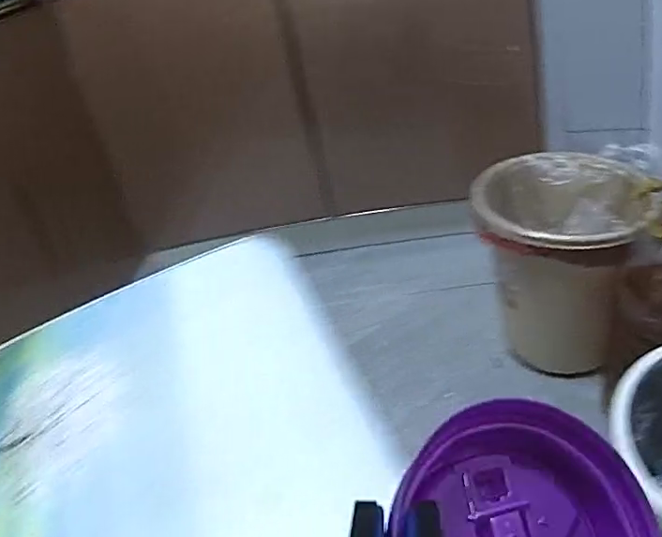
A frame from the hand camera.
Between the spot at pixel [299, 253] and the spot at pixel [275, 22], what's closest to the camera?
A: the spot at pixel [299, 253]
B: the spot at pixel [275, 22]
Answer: B
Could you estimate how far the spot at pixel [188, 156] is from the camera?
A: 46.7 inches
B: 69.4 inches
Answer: A
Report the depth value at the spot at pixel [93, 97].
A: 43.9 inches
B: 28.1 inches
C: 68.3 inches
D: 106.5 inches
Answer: A
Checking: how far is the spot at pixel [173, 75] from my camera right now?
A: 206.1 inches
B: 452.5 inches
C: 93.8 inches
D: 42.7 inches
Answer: D
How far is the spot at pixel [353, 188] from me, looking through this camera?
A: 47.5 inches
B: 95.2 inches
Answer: A
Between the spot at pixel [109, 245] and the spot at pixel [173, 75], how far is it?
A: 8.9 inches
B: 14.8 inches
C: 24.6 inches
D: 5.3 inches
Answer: B
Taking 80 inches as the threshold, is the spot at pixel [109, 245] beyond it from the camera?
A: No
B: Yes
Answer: A
